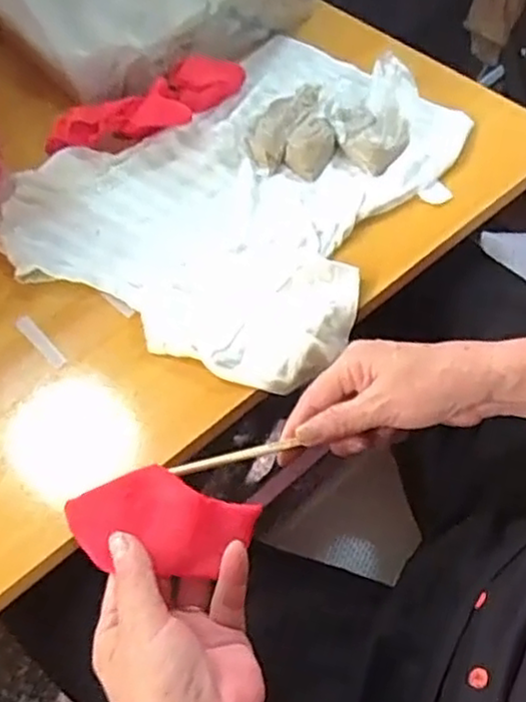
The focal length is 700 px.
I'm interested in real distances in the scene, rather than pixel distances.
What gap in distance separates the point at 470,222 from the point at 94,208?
0.296 metres

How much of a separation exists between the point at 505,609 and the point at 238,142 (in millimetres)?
422

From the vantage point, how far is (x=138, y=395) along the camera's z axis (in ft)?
1.590

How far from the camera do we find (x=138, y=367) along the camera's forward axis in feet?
1.622

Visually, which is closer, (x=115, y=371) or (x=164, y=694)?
(x=164, y=694)

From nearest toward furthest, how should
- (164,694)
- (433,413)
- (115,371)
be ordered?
1. (164,694)
2. (433,413)
3. (115,371)

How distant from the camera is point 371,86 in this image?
61.7 centimetres

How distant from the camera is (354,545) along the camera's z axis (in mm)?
564

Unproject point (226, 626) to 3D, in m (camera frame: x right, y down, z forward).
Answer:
(-0.019, 0.151, 0.379)

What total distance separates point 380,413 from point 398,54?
0.374 metres

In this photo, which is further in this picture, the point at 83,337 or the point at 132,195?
the point at 132,195

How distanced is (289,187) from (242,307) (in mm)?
126

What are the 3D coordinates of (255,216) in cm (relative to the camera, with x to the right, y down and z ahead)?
(-0.3, -10.2, 54.9)

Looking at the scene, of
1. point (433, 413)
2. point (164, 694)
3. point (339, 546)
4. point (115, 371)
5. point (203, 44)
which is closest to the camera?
point (164, 694)

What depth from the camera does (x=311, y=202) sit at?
54.4 centimetres

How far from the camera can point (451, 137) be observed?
0.557 m

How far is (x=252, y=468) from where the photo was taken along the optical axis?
3.216ft

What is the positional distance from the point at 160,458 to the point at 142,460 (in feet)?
0.039

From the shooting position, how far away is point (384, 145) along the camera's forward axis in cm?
55.6

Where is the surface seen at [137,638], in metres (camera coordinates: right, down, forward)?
(-0.059, 0.139, 0.340)

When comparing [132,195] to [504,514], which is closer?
[504,514]

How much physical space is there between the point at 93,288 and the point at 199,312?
3.44 inches

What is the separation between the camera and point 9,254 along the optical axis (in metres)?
0.579
